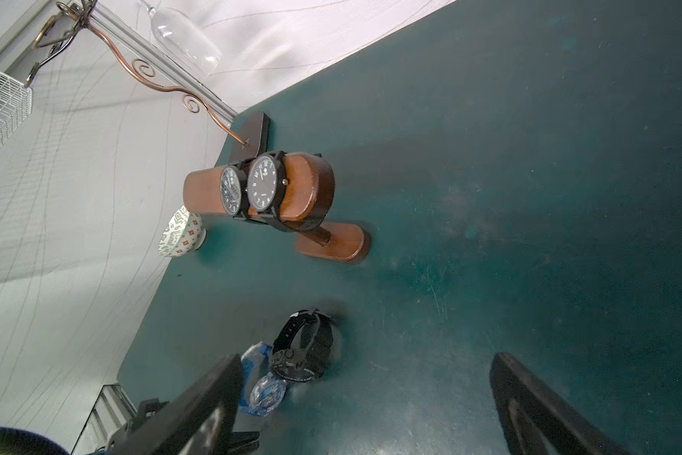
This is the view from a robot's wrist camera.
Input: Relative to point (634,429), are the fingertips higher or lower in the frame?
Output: Higher
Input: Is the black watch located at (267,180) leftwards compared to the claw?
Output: Yes
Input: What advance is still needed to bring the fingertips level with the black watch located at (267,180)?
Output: 12.2 cm
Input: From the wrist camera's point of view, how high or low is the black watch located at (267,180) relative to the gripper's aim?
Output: 2.9 cm up
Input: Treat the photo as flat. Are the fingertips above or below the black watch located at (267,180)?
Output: Below
